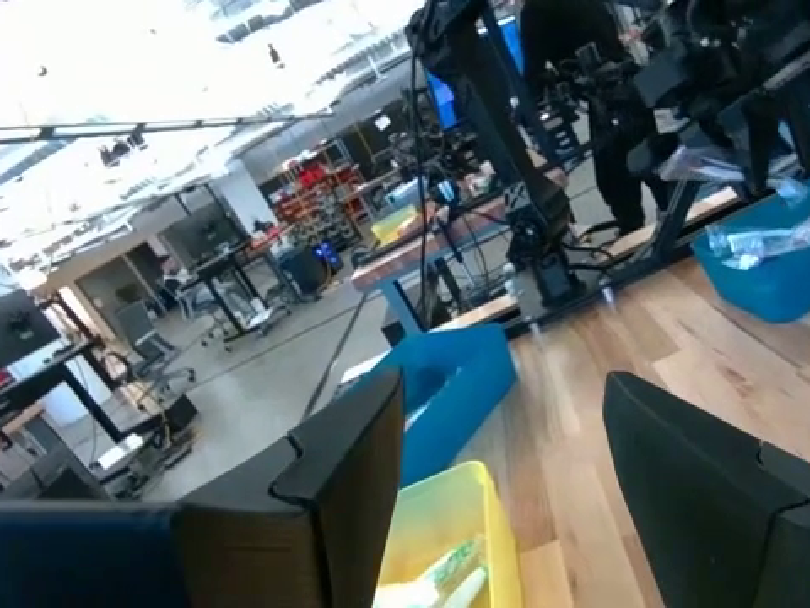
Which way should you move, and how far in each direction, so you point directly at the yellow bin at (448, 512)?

19 millimeters left, 251 millimeters down.

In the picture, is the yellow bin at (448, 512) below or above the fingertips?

Below.

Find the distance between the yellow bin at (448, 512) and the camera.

443 millimeters.

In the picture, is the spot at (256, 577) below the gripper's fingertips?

Yes.

